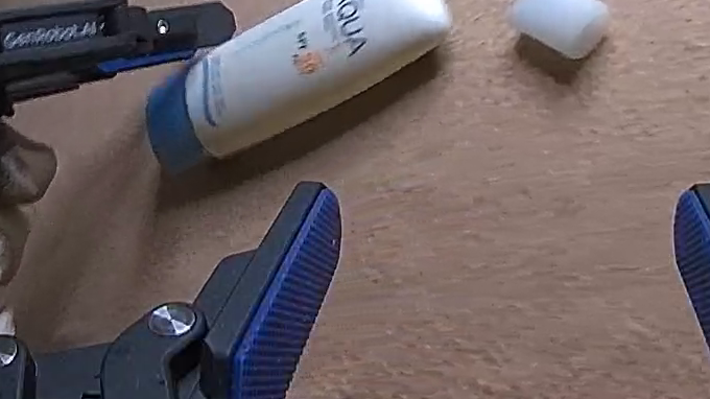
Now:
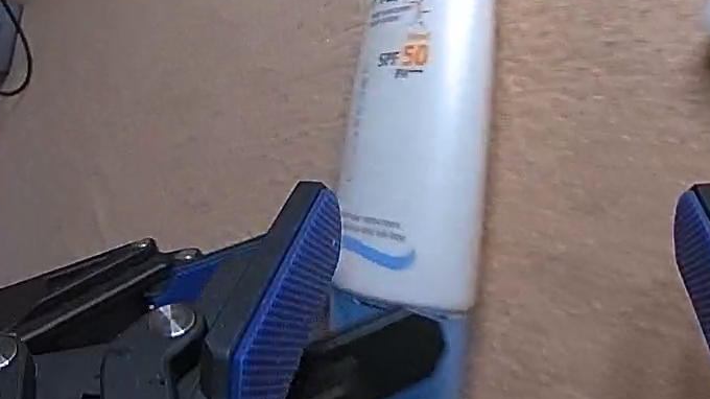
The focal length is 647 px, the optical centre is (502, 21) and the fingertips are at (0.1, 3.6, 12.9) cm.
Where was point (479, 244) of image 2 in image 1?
[352, 187]
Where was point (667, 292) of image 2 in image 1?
[483, 207]
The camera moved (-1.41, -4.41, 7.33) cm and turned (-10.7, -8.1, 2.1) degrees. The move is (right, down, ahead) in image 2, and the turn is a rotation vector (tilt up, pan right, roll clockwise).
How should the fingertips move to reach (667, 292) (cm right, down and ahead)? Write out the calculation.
Match in image 1: (483, 207)
Lens distortion: too large to triangulate
Estimated depth ≈ 14.4 cm
Right of the camera ≈ 4.0 cm
Down from the camera ≈ 6.6 cm
Offset = (right, down, depth) - fingertips = (4.0, 6.6, 14.4) - (0.1, 3.6, 12.9) = (3.9, 3.0, 1.5) cm
Would closing now pinch that exact spot? no
